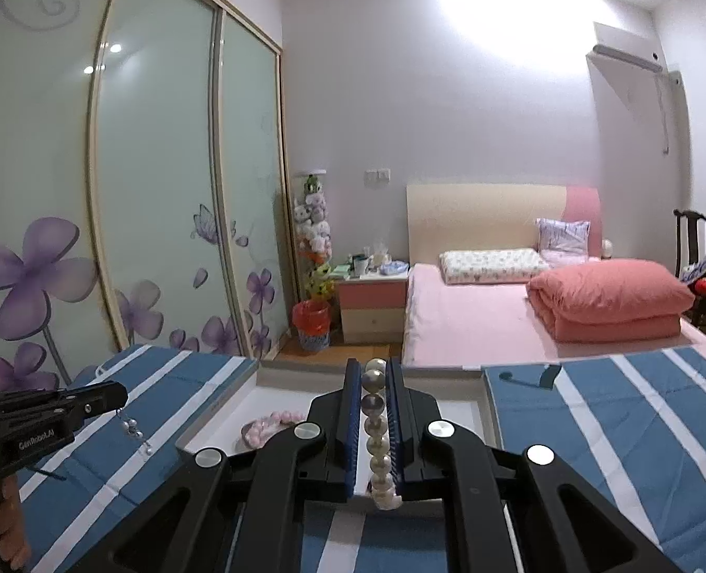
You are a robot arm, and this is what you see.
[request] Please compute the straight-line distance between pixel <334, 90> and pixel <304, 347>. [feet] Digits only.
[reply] 6.1
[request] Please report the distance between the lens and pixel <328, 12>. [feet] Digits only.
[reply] 6.1
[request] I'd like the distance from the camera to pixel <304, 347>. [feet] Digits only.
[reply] 7.0
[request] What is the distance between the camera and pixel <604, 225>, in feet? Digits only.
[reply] 6.2
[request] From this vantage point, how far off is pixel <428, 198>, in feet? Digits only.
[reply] 6.9
